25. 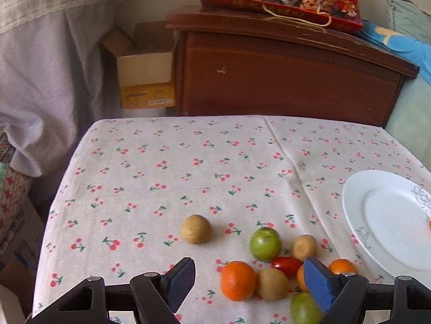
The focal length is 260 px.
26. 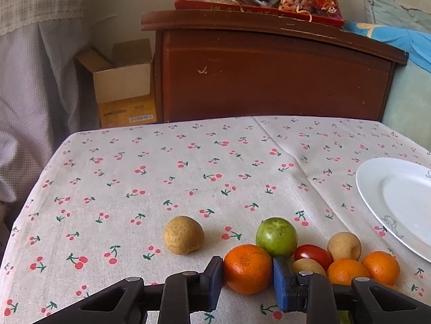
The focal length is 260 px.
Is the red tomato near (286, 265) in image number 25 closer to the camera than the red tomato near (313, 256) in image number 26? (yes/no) No
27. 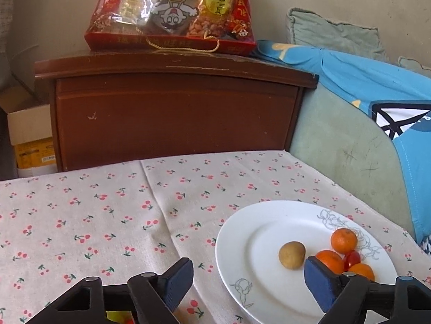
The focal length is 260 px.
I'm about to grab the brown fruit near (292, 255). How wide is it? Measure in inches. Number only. 1.1
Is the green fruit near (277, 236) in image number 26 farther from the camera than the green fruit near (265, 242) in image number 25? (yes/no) No
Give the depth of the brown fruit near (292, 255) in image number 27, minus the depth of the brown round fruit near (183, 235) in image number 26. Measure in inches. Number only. 3.4
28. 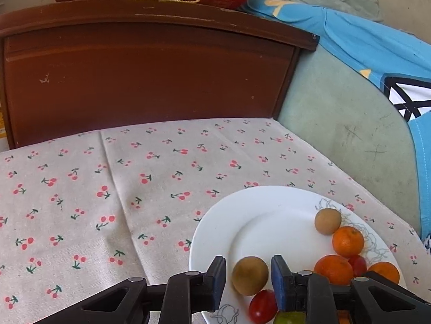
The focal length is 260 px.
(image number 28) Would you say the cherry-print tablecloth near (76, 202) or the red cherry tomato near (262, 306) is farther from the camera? cherry-print tablecloth
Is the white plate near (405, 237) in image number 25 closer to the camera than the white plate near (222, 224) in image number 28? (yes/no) No
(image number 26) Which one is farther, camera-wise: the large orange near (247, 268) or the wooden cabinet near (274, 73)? wooden cabinet
